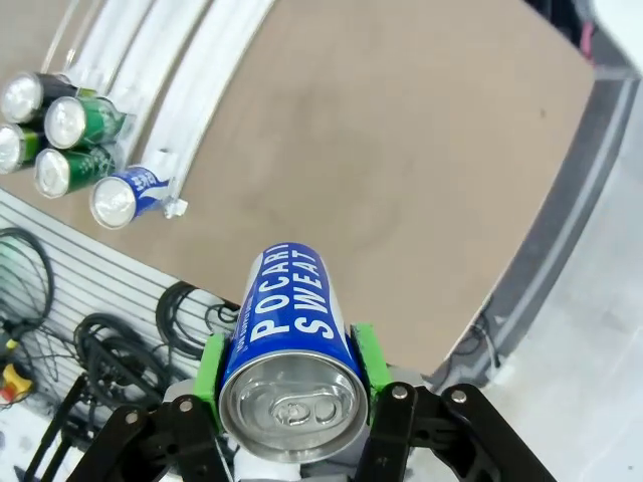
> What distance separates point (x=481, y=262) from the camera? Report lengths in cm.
Point (x=481, y=262) has a depth from the camera of 52.5cm.
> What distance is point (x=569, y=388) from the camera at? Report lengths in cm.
The depth of point (x=569, y=388) is 120.4cm.
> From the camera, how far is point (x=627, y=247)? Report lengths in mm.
In camera coordinates, point (x=627, y=247) has a depth of 1207mm.
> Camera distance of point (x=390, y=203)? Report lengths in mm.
The camera is separated from point (x=390, y=203) by 481mm.
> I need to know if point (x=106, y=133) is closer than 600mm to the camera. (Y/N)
Y
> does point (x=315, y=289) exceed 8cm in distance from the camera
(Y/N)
Y
